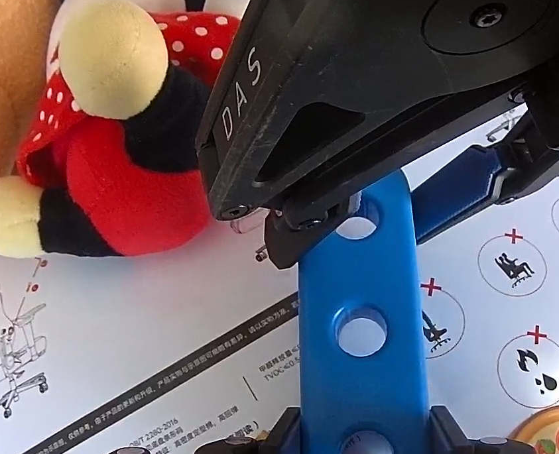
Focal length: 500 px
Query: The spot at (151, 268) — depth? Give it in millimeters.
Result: Estimated at 243 mm.
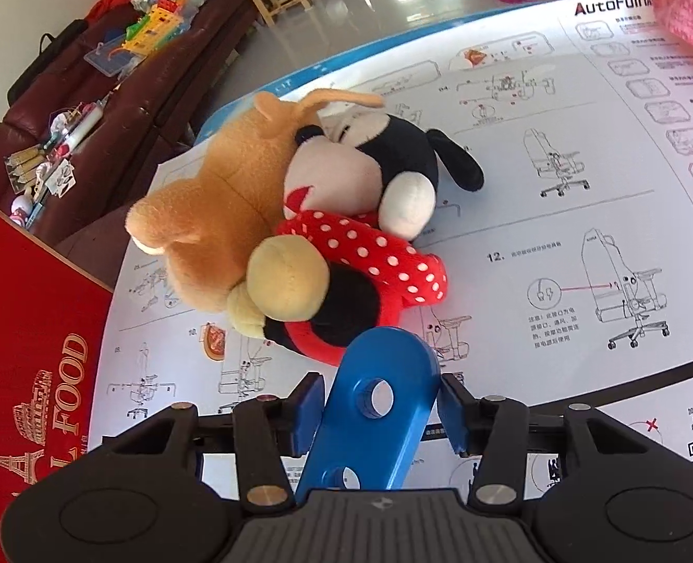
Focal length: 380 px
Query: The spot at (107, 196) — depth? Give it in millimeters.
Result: Estimated at 1141 mm.
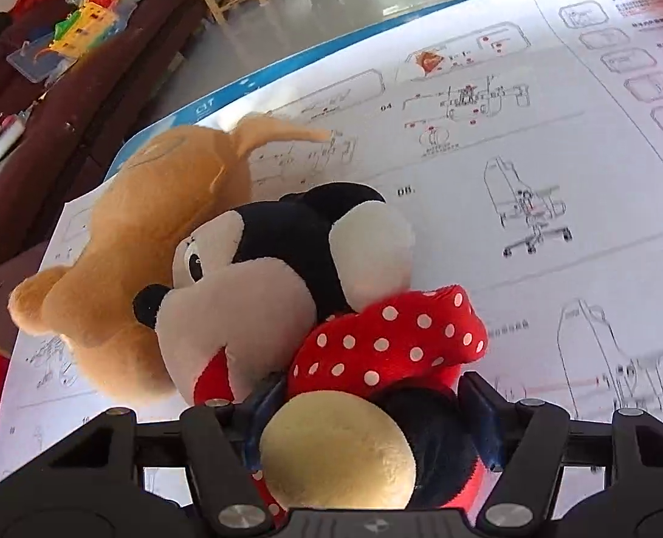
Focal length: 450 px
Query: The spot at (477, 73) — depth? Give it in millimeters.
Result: Estimated at 320 mm.
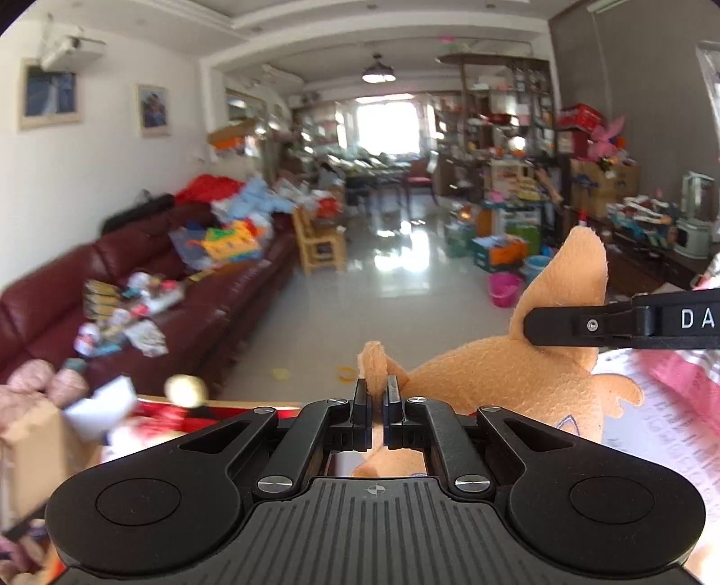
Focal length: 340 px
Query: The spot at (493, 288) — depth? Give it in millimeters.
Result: Estimated at 1931 mm.
